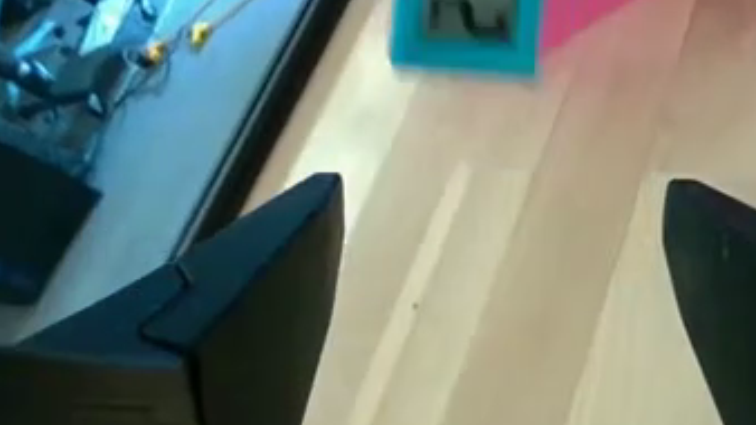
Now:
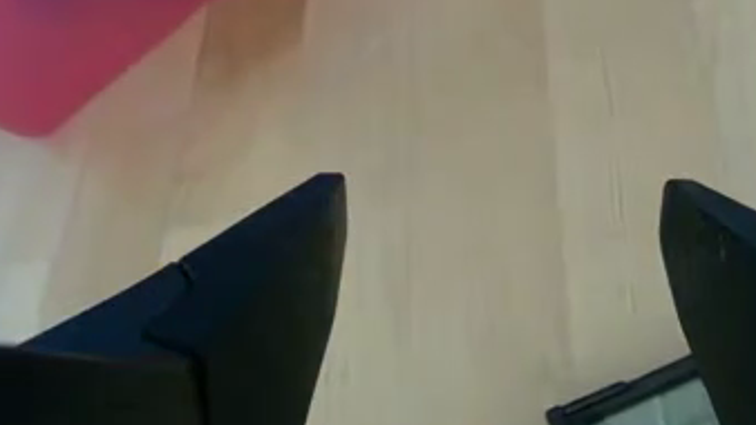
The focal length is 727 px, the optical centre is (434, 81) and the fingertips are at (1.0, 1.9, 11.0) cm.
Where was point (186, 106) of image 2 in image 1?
[676, 55]
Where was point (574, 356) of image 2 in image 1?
out of view
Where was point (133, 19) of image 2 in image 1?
out of view
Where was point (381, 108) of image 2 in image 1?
out of view
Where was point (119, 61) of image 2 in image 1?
[613, 3]
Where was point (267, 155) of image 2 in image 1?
out of view
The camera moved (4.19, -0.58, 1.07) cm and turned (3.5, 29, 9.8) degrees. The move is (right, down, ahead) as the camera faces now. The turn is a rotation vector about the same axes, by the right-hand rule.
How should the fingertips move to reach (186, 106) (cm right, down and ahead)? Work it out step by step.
Match in image 1: (676, 55)
Lens distortion: small
Without the rotation = (676, 55) rotated by (-3.5, -29, -9.8) degrees = (296, 92)
Disparity in x = 296 - 186 = 110 px
Pixels from centre = 296 - 434 = -138 px
Depth = (focal length * move right - pixels from centre * move ahead) / disparity = (727 * 4.19 - (-138) * 1.07) / 110 = (3046.13 - (-147.66)) / 110 = 3193.79 / 110 = 29.0 cm
Right of the camera = (x - centre x) * depth / focal length = (186 - 434) * 29.0 / 727 = -9.9 cm
Down from the camera = (y - centre y) * depth / focal length = (106 - 81) * 29.0 / 727 = 1.0 cm
Offset = (right, down, depth) - fingertips = (-9.9, 1.0, 29.0) - (1.0, 1.9, 11.0) = (-10.9, -0.9, 18.0) cm
Between the fingers? no
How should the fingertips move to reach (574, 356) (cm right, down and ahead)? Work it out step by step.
Match in image 1: out of view, so can't triangulate
Depth by eye ≈ 18.9 cm
Right of the camera = (x - centre x) * depth / focal length = (574 - 434) * 18.9 / 727 = 3.6 cm
Down from the camera = (y - centre y) * depth / focal length = (356 - 81) * 18.9 / 727 = 7.1 cm
Offset = (right, down, depth) - fingertips = (3.6, 7.1, 18.9) - (1.0, 1.9, 11.0) = (2.6, 5.2, 7.9) cm
Between the fingers? no
